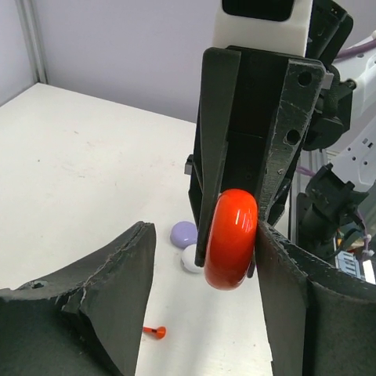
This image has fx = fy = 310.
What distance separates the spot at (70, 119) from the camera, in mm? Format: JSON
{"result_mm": 747}
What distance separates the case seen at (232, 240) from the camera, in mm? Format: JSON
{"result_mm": 128}
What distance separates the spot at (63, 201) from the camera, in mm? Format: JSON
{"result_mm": 562}
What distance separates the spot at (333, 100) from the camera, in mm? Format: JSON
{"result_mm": 289}
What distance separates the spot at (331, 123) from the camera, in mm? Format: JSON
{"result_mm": 289}
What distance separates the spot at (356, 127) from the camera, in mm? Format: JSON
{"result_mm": 742}
